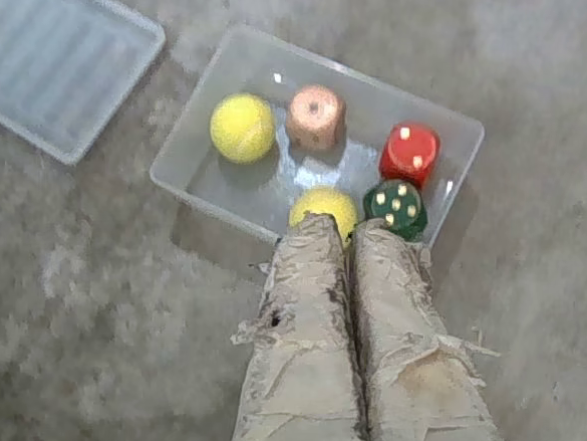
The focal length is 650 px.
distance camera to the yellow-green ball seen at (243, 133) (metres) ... 0.620
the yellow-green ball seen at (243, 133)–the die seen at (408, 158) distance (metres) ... 0.159
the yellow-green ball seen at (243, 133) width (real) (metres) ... 0.063
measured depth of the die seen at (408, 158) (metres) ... 0.602
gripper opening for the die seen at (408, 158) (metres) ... 0.049
